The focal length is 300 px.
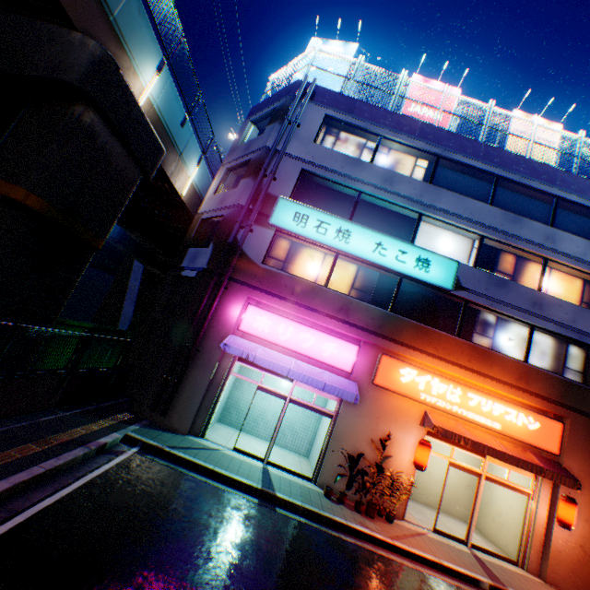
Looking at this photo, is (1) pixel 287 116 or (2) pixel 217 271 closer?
(2) pixel 217 271

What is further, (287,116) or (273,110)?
(273,110)

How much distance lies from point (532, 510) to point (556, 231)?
10.8 metres

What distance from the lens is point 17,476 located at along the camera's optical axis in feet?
17.2

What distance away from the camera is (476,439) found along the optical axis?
10320 mm

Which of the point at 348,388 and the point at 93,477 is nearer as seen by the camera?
the point at 93,477

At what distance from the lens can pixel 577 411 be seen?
35.8 feet

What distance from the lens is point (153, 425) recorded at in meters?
9.99

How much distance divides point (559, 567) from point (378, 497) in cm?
620

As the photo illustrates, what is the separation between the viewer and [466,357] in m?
11.2

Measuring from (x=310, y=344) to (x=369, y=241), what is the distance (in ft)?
15.6

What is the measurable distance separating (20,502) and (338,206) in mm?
12804

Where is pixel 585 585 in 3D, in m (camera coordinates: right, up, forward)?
(9.57, -9.57, 9.70)

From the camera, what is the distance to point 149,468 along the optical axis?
7621 mm

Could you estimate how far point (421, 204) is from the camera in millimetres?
12547

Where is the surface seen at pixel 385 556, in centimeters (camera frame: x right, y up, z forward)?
(242, -695, 785)

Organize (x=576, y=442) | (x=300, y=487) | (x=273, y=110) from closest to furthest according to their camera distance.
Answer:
(x=300, y=487)
(x=576, y=442)
(x=273, y=110)

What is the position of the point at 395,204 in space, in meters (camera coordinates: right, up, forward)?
(4.32, 3.89, 12.62)

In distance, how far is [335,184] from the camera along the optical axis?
1294 cm

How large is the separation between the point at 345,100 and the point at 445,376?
12762 millimetres

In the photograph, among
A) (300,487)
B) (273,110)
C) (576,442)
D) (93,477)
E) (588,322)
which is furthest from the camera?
(273,110)

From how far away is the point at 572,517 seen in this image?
9.65m

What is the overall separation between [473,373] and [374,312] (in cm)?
429
